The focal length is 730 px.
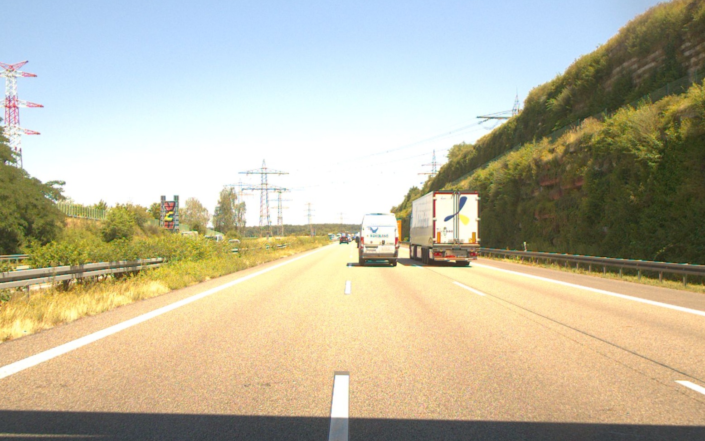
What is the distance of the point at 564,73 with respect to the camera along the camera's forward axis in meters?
73.9

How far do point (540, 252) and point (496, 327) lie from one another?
1248 inches

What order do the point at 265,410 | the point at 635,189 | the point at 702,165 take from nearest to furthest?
the point at 265,410 → the point at 702,165 → the point at 635,189

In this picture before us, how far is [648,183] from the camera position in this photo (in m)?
35.1

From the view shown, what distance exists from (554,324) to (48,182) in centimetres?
6362

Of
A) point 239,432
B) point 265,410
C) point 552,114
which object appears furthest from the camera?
point 552,114

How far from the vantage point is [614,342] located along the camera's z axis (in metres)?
10.8

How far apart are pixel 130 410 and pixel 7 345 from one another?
468 centimetres

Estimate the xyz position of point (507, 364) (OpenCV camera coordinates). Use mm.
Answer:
(1898, 1679, 8966)

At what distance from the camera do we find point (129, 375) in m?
8.01

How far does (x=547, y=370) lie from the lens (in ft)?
27.5

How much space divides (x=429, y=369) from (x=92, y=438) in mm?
4186

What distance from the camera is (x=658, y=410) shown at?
646 cm

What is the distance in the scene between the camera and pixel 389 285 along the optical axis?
2284 cm

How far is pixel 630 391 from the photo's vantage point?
23.8 ft

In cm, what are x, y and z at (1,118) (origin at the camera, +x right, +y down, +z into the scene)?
(-2907, -805, 6085)

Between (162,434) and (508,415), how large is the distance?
2.86 meters

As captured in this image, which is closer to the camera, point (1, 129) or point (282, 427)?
point (282, 427)

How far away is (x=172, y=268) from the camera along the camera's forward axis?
2474cm

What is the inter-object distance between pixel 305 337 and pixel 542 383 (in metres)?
4.35

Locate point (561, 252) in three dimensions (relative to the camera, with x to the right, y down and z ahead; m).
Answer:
(11.01, 1.61, 38.57)

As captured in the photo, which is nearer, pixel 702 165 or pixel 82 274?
pixel 82 274

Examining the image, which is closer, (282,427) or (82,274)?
(282,427)
